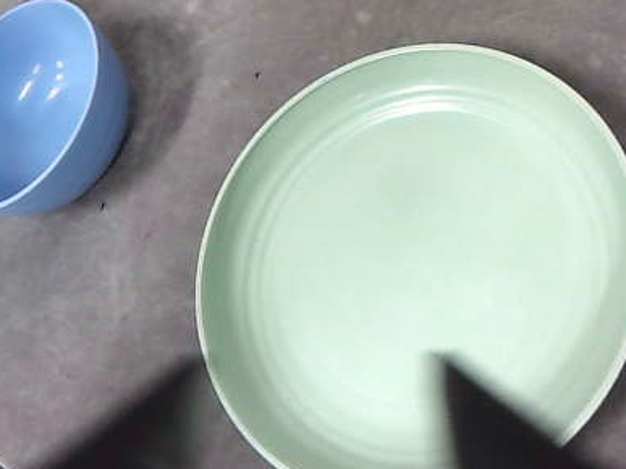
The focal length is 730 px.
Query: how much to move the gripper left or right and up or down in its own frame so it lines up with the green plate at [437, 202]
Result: Move the gripper 6 centimeters right and 5 centimeters down.
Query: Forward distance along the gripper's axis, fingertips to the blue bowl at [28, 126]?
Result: Roughly 36 centimeters ahead of the tips.
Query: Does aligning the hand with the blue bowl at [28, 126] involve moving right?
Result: no
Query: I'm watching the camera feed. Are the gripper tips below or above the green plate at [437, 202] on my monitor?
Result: The gripper tips appear below the green plate at [437, 202] in the camera image.
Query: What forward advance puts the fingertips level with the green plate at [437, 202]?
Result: Looks like 20 centimeters.
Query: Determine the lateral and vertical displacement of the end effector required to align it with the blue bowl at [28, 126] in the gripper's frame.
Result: The sideways and vertical offset from the gripper's axis to the blue bowl at [28, 126] is 19 centimeters left and 6 centimeters down.
